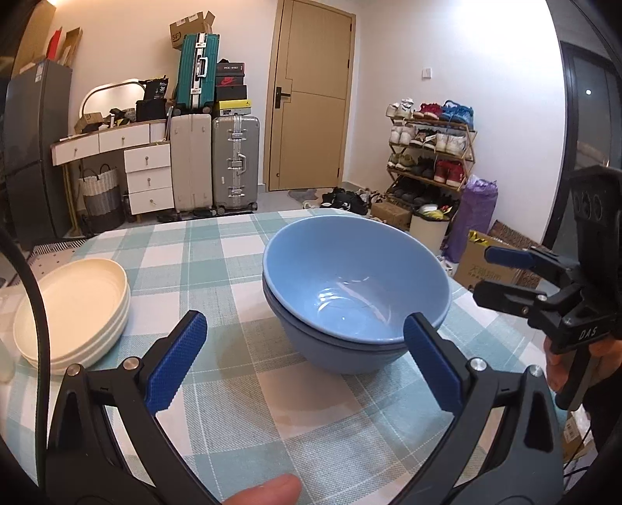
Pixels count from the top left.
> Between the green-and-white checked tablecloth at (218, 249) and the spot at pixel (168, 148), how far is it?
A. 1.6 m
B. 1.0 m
A
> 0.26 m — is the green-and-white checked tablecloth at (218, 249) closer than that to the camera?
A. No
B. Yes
A
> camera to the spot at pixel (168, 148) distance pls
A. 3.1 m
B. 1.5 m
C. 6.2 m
B
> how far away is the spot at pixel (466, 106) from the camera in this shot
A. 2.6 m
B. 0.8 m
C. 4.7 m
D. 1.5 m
D
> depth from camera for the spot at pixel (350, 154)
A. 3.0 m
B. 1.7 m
A
